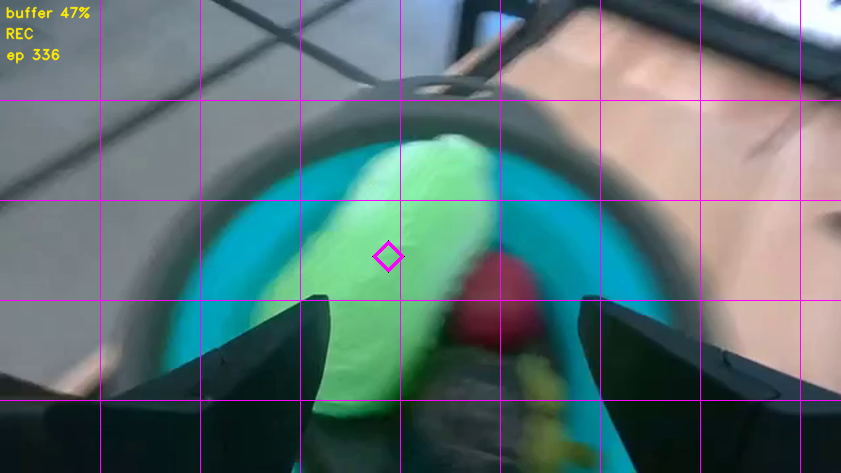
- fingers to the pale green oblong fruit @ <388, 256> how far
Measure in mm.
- The pale green oblong fruit @ <388, 256> is 47 millimetres away.
